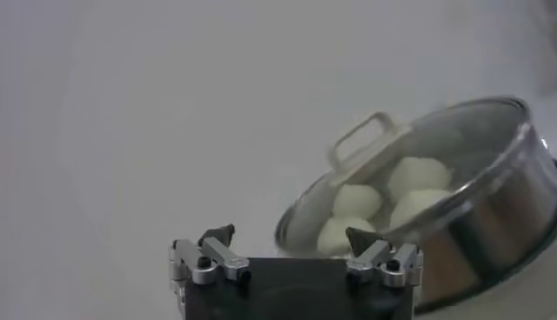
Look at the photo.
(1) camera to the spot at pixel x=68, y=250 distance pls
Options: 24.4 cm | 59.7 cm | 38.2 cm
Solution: 59.7 cm
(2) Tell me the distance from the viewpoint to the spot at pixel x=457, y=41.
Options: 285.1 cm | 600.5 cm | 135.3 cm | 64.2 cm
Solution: 64.2 cm
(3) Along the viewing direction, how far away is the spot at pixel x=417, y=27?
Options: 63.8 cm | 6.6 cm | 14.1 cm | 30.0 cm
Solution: 63.8 cm
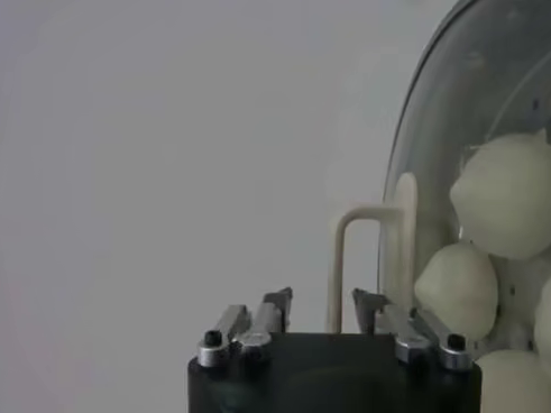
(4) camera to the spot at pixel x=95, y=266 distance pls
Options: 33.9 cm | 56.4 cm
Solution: 56.4 cm
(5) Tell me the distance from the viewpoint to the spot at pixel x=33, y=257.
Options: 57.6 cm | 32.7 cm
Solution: 57.6 cm
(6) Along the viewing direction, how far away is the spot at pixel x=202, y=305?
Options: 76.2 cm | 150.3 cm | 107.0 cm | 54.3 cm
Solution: 54.3 cm
